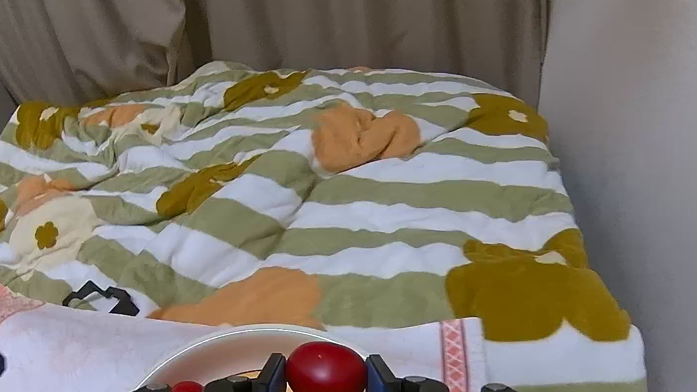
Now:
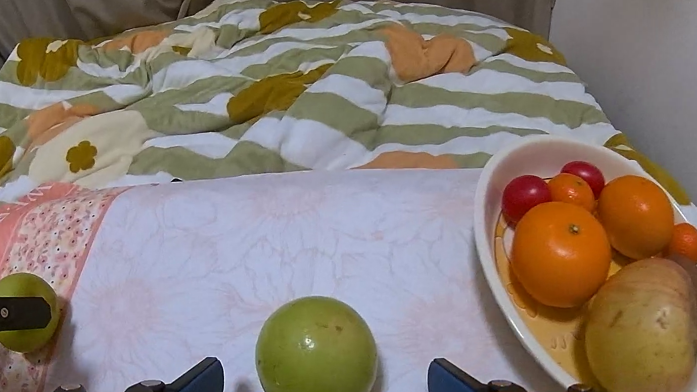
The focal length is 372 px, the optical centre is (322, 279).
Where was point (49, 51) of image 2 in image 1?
[41, 118]
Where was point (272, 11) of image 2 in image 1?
[240, 86]
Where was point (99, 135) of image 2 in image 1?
[61, 218]
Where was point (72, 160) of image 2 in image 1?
[39, 238]
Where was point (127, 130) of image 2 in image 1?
[82, 216]
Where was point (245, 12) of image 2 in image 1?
[215, 86]
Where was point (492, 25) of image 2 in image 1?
[463, 92]
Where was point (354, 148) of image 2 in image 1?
[243, 259]
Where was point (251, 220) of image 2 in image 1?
[46, 368]
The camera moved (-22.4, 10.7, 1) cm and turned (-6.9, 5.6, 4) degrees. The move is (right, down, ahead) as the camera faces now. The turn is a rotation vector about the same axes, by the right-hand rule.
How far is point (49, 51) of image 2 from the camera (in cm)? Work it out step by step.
Match in image 1: (41, 118)
Lens distortion: too large to triangulate
Depth by eye ~ 66.3 cm
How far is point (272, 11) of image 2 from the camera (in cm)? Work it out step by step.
Match in image 1: (240, 86)
Lens distortion: too large to triangulate
Depth by eye ~ 83.1 cm
